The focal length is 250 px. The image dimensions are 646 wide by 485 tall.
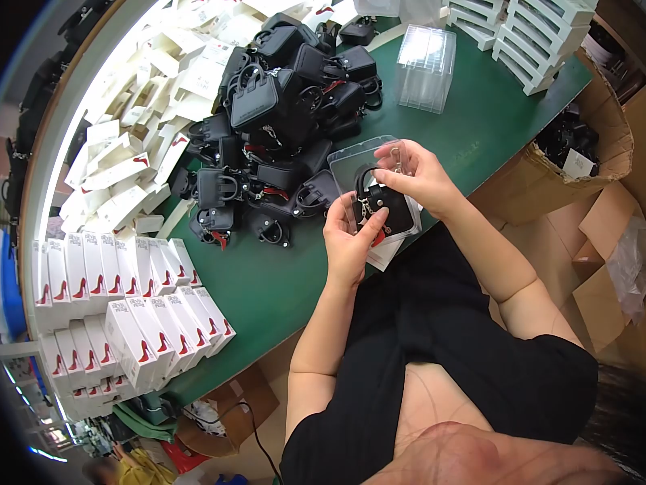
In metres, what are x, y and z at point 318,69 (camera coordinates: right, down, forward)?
(-0.018, -0.302, 0.360)

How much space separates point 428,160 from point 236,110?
266 millimetres

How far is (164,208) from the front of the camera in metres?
0.617

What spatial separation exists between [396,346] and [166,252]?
1.749ft

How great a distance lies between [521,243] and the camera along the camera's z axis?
92.5cm

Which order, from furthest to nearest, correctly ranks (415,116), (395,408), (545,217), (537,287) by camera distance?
(545,217), (415,116), (537,287), (395,408)

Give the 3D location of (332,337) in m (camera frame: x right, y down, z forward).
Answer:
(0.012, 0.139, 0.350)

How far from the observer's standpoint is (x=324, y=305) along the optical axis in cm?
34.3

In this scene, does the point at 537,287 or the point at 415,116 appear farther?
the point at 415,116

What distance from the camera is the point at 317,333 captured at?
35.6 centimetres

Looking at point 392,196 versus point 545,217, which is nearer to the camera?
point 392,196

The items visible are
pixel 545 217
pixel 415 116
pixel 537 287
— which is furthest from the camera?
pixel 545 217

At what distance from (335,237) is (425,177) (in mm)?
138

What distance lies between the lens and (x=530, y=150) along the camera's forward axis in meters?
0.375

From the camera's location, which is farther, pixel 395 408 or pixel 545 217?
pixel 545 217

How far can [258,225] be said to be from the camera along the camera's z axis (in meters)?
0.469

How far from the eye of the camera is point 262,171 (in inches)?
15.46

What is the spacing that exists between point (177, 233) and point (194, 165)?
187 millimetres

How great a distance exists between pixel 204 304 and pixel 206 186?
25.5 centimetres

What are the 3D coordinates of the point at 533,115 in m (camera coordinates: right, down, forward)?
(0.457, -0.290, 0.348)

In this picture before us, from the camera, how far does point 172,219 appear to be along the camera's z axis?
0.595 m

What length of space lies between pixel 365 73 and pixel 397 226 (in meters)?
0.335

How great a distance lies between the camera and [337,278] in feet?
1.062
